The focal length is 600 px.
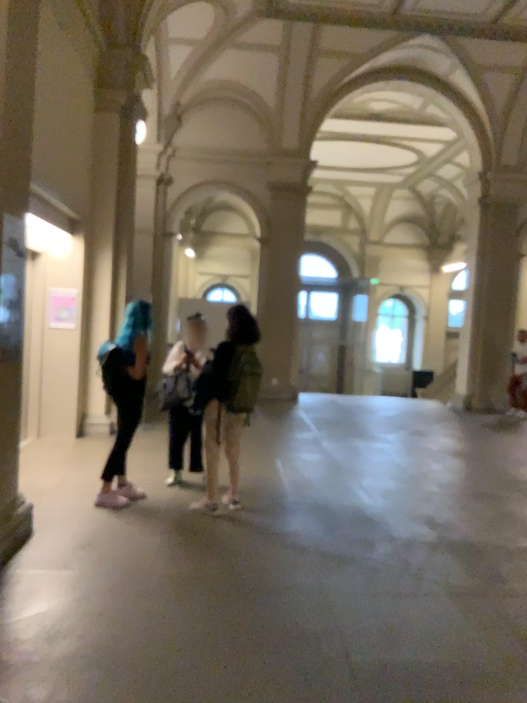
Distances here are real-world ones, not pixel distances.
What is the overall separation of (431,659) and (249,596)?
1.02 meters

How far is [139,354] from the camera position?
472cm

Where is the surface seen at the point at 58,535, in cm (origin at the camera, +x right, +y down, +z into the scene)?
(-139, 125, 400)

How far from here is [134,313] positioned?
4820 mm

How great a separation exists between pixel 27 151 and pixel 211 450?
2559mm

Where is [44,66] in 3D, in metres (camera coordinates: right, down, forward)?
(-1.81, -2.32, 4.87)

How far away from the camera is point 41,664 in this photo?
2.54 m

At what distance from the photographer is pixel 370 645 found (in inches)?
114

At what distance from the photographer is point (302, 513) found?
476 cm

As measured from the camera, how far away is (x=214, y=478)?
4848mm

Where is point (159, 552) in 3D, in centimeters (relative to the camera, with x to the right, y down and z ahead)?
(-68, 131, 386)

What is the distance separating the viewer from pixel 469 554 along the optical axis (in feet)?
13.4

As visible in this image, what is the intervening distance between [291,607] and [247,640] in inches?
16.9

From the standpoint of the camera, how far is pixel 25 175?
3.65 m

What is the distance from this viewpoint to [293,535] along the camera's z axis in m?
4.30

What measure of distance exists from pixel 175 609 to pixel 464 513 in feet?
9.16

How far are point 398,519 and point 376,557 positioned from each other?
823 mm
